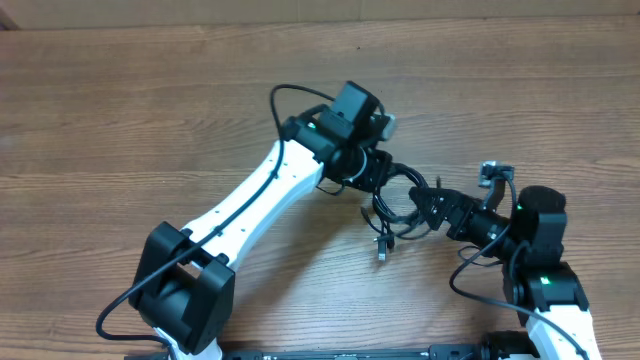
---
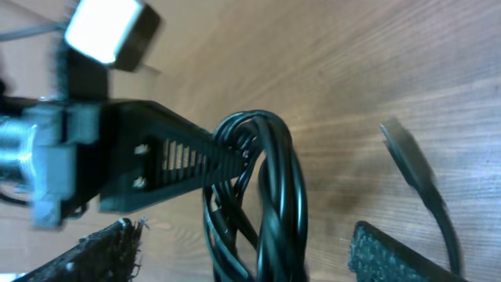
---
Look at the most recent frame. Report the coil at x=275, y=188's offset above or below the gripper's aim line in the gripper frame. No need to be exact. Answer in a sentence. In the gripper's frame, the coil at x=275, y=188 sits relative to its pointing line, up or down, at 1 cm up.
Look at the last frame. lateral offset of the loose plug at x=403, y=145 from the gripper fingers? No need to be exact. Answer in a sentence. For the fingers to line up with the loose plug at x=403, y=145, the hand should shift 14 cm right.
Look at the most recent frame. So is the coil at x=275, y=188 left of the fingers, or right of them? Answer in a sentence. Relative to the end effector, the coil at x=275, y=188 falls on the right.
